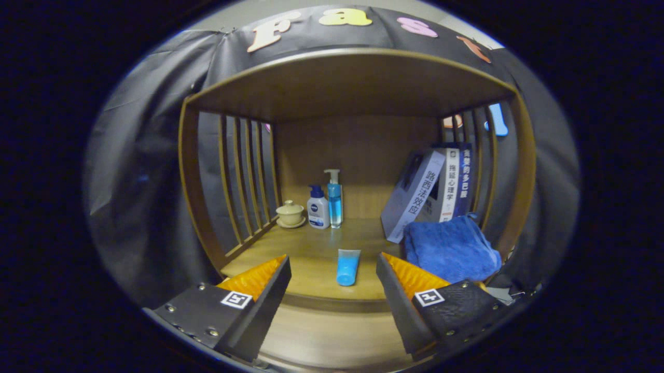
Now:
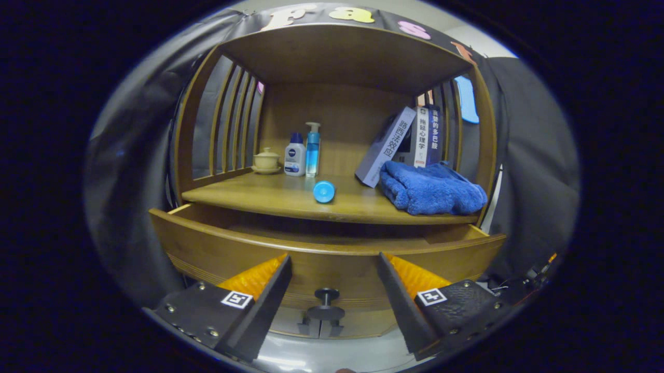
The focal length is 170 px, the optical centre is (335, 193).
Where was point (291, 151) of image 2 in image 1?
[313, 206]
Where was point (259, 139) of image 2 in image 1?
[278, 186]
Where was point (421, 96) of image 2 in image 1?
[448, 119]
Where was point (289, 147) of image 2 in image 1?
[311, 202]
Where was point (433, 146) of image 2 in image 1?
[463, 194]
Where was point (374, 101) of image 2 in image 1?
[395, 132]
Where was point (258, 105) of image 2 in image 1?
[270, 149]
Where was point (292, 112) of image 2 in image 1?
[308, 154]
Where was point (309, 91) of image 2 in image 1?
[322, 127]
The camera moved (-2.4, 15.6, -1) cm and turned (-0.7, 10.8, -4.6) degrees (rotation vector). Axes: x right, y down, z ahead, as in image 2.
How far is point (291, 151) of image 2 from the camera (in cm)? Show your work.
Match in image 1: (313, 206)
Lens distortion: too large to triangulate
Estimated depth ≈ 44.9 cm
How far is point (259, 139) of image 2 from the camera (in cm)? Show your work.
Match in image 1: (278, 186)
Lens distortion: too large to triangulate
Estimated depth ≈ 51.6 cm
